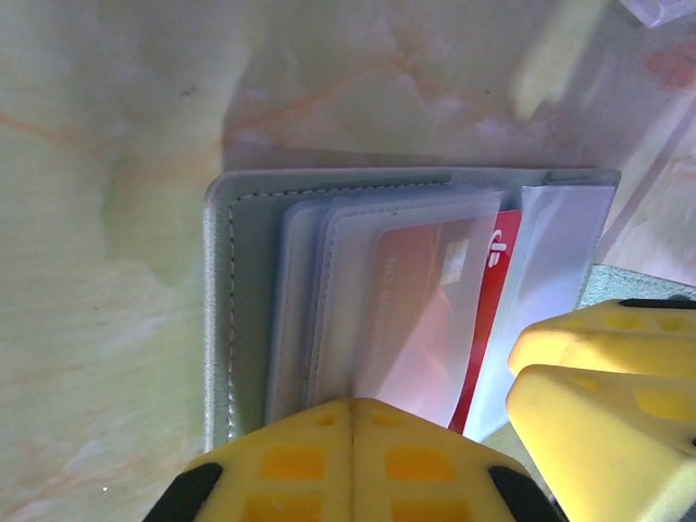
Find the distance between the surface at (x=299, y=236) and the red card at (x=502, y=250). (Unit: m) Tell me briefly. The straight-line distance between the surface at (x=299, y=236) and the red card at (x=502, y=250) is 0.066 meters.
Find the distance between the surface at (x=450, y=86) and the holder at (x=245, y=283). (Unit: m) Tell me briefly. The straight-line distance between the surface at (x=450, y=86) and the holder at (x=245, y=283) is 0.061 meters.
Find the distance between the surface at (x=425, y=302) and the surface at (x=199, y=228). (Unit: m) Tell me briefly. The straight-line distance between the surface at (x=425, y=302) and the surface at (x=199, y=228) is 0.054 meters.
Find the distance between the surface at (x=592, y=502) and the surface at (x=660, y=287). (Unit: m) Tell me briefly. The straight-line distance between the surface at (x=592, y=502) and the surface at (x=660, y=287) is 0.122 meters.
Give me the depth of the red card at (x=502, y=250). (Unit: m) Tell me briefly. The depth of the red card at (x=502, y=250) is 0.115 meters.
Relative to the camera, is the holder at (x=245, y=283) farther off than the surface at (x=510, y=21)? no
